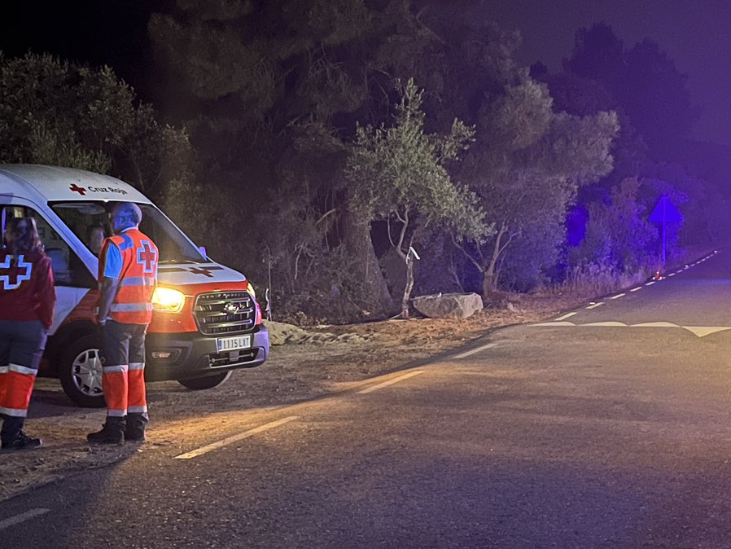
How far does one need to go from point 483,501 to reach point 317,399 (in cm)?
494

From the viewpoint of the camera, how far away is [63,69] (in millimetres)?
23156

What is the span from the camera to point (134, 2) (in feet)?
115

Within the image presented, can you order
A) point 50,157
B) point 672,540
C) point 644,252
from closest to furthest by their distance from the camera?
point 672,540 < point 50,157 < point 644,252

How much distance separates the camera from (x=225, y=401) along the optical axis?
12.0 m

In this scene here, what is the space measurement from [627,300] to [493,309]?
11.7ft

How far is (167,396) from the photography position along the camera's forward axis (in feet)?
40.7

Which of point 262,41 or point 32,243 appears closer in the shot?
point 32,243

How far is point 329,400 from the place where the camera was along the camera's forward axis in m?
11.7

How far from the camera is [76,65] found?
27.9 m

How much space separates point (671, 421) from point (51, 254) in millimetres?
5886

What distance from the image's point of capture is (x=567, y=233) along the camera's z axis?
4675 cm

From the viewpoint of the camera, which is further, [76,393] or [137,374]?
[76,393]

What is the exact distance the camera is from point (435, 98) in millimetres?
29215

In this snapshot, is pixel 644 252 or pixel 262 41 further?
pixel 644 252

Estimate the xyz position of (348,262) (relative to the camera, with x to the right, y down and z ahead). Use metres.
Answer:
(-0.38, -0.26, 26.78)

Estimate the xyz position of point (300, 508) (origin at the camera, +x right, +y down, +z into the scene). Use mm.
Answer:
(-368, 1321, 6819)

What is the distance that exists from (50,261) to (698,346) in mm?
9773

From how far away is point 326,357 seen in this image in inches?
662

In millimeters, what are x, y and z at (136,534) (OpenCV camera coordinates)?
(-1188, 1348, 6206)

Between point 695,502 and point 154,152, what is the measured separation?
17.6 meters

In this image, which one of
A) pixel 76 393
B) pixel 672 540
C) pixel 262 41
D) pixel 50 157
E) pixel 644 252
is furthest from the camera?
pixel 644 252

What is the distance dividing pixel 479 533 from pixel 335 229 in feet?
71.8
